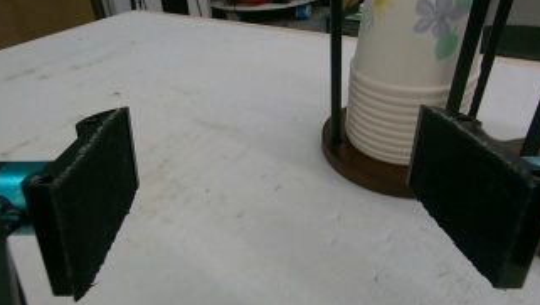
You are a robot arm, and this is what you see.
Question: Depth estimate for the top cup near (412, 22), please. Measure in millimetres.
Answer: 185 mm

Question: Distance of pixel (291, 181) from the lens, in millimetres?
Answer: 237 mm

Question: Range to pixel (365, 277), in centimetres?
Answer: 17.8 cm

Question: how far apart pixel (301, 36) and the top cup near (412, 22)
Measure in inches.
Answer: 12.1 in

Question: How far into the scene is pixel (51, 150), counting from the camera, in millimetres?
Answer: 279 mm

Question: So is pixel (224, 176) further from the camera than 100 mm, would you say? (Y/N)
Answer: Y

